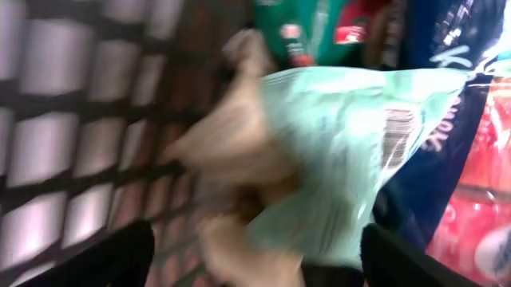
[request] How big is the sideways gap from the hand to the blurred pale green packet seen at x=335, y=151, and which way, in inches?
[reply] right: 1.4 in
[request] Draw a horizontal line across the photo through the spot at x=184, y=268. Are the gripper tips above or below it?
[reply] above
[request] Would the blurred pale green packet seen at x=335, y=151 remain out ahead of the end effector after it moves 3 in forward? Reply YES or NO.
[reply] NO
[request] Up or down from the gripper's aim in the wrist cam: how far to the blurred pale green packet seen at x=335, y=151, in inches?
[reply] up: 0.7 in
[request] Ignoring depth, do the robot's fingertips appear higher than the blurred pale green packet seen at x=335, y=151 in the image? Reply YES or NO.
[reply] NO
